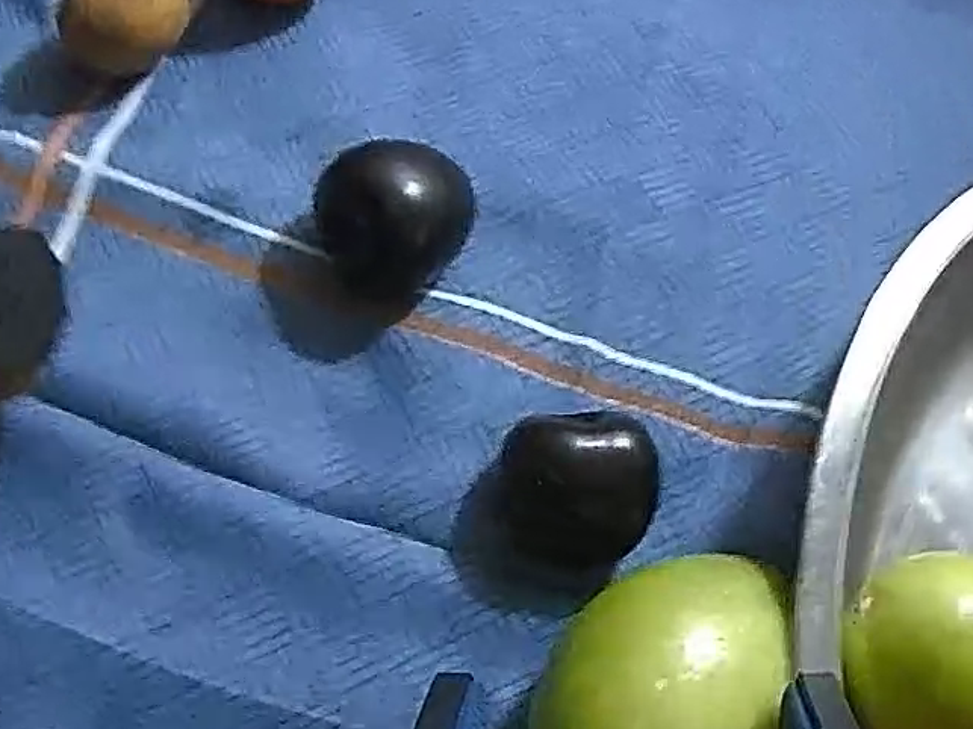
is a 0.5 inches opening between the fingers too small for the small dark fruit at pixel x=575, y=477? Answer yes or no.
Yes

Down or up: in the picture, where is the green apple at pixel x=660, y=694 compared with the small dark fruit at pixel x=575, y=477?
Down

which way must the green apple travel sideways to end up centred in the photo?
Left

